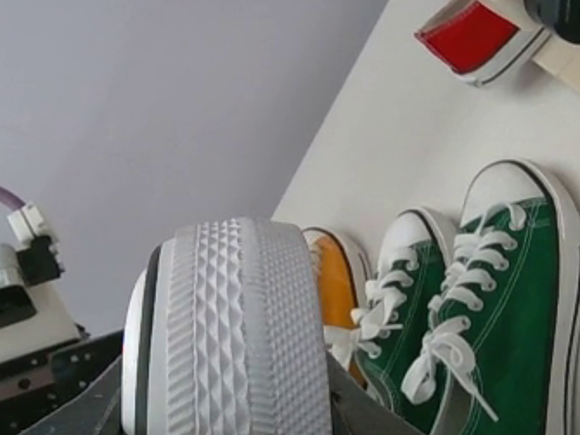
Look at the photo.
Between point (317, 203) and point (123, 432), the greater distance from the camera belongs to point (317, 203).
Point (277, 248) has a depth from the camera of 11.6 centimeters.
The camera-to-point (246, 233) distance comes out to 11.7 centimeters.
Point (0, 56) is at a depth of 82.6 centimeters.
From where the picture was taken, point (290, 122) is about 96.9 centimeters away.
